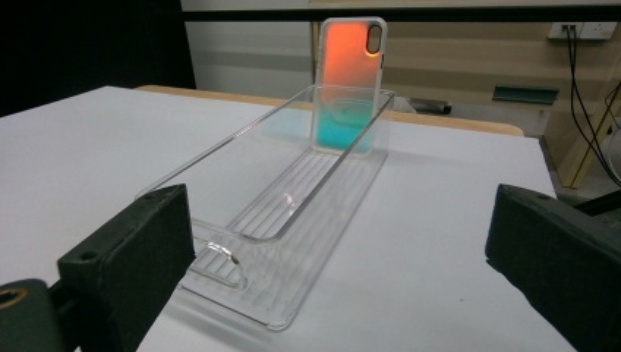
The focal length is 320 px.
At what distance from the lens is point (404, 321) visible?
190 millimetres

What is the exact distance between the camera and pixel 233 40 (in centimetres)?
168.8

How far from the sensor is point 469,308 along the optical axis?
0.195 m

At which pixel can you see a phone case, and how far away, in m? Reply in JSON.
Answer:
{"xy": [347, 84], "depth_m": 0.356}

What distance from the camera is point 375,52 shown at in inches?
13.30

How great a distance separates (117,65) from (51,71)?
10.71 inches

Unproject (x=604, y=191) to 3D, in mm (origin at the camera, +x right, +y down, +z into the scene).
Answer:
(1258, 67, 1349)

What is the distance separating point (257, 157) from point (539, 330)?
0.238 m

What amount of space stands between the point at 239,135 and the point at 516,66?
136.1 centimetres

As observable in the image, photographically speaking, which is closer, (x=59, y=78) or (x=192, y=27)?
(x=59, y=78)

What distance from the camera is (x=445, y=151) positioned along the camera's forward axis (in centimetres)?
37.4

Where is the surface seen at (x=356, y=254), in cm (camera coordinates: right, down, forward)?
(3.5, 5.9, 23.9)

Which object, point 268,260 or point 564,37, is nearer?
point 268,260

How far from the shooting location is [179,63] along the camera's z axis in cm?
160.2

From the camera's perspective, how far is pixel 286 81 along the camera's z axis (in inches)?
65.88

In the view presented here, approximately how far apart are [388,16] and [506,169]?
88.7 centimetres

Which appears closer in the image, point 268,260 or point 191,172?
point 268,260

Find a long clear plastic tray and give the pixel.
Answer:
(283,213)

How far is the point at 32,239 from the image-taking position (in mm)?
268
